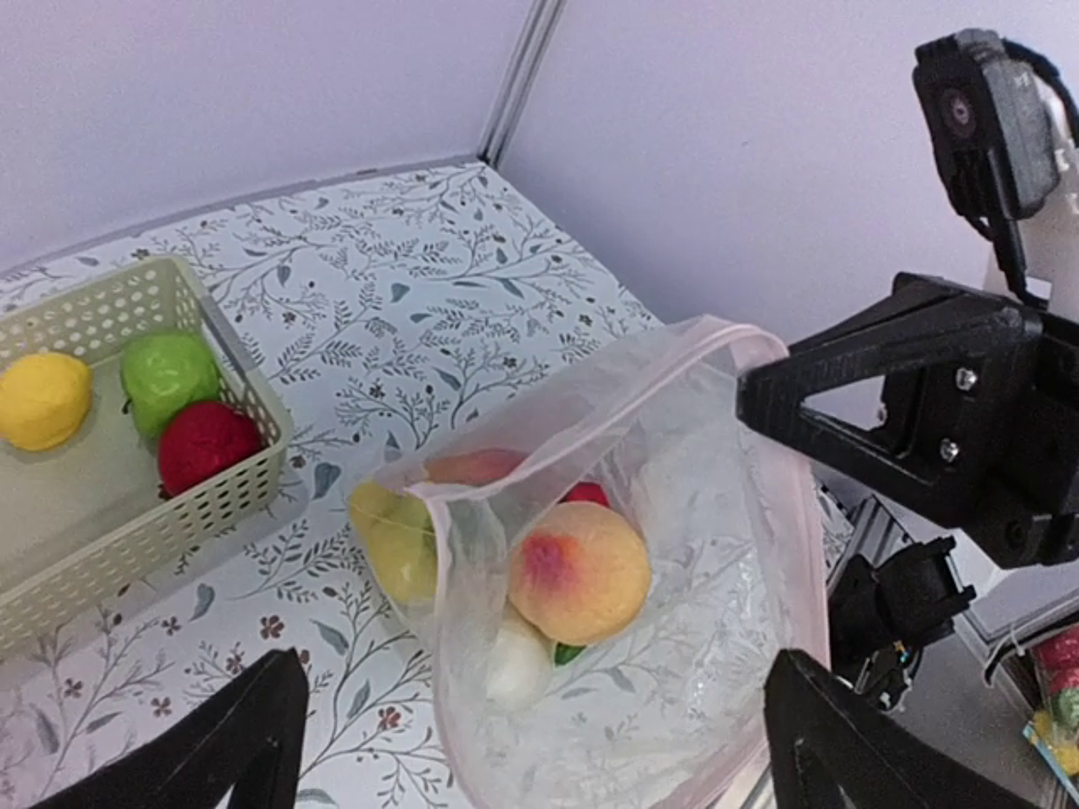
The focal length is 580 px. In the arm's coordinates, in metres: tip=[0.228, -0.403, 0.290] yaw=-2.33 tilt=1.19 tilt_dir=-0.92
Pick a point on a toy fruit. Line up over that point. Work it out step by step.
Toy fruit: at (46, 388)
Where the gripper would land: (364, 762)
Error right in the picture: about -0.272 m
Error up in the picture: about 0.178 m
Picture right, in the arm's axes = (cos(yaw), sin(yaw)) = (cos(-2.33), sin(-2.33)) = (-0.688, -0.725)
Picture up, in the arm's axes = (-sin(yaw), cos(yaw)) = (0.725, -0.688)
Move = error right * picture right + error up * picture up = -0.272 * (-0.688, -0.725) + 0.178 * (0.725, -0.688) = (0.316, 0.075) m
Goal = tip + move = (0.228, -0.403) + (0.316, 0.075) = (0.544, -0.328) m
Distance to move = sqrt(0.316^2 + 0.075^2) = 0.325 m
Lined up to begin with (within 0.02 m)? 0.325 >= 0.02, so no
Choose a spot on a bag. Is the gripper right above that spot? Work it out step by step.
Bag: at (649, 720)
Where the gripper would land: (364, 762)
Error right in the picture: about 0.192 m
Error up in the picture: about 0.039 m
Picture right, in the arm's axes = (cos(yaw), sin(yaw)) = (cos(-2.33), sin(-2.33)) = (-0.688, -0.725)
Picture up, in the arm's axes = (-sin(yaw), cos(yaw)) = (0.725, -0.688)
Move = error right * picture right + error up * picture up = 0.192 * (-0.688, -0.725) + 0.039 * (0.725, -0.688) = (-0.104, -0.166) m
Goal = tip + move = (0.228, -0.403) + (-0.104, -0.166) = (0.124, -0.569) m
Distance to move = sqrt((-0.104)^2 + (-0.166)^2) = 0.196 m
Lined up (within 0.02 m)? 0.196 >= 0.02, so no
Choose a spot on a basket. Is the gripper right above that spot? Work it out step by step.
Basket: at (88, 521)
Where the gripper would land: (364, 762)
Error right in the picture: about -0.221 m
Error up in the picture: about 0.115 m
Picture right, in the arm's axes = (cos(yaw), sin(yaw)) = (cos(-2.33), sin(-2.33)) = (-0.688, -0.725)
Picture up, in the arm's axes = (-sin(yaw), cos(yaw)) = (0.725, -0.688)
Move = error right * picture right + error up * picture up = -0.221 * (-0.688, -0.725) + 0.115 * (0.725, -0.688) = (0.235, 0.081) m
Goal = tip + move = (0.228, -0.403) + (0.235, 0.081) = (0.463, -0.322) m
Distance to move = sqrt(0.235^2 + 0.081^2) = 0.249 m
Lined up (within 0.02 m)? 0.249 >= 0.02, so no
